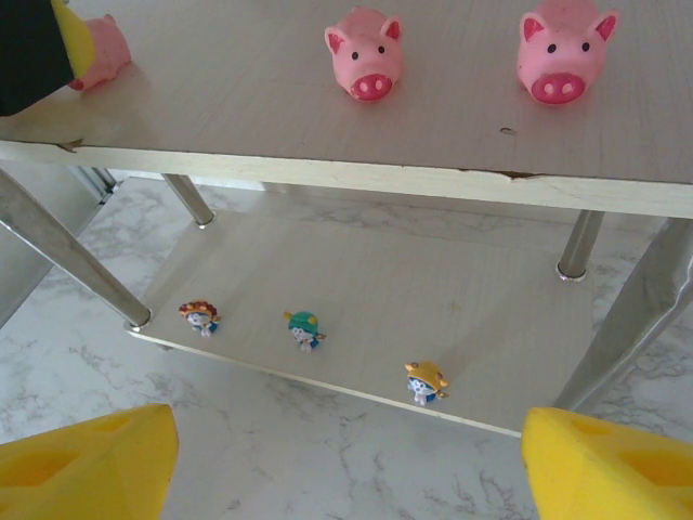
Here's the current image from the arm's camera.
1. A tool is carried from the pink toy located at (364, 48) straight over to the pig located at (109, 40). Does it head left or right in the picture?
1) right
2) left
2
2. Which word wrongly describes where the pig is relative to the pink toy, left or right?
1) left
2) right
2
